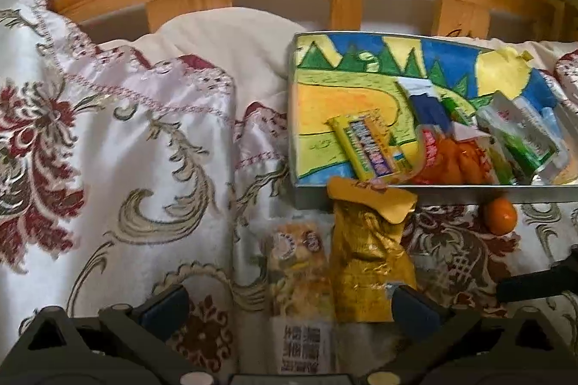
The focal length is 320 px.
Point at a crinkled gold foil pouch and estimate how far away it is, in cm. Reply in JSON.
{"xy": [368, 254], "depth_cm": 20.4}
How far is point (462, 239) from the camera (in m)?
0.230
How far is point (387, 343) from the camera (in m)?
0.178
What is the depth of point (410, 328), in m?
0.115
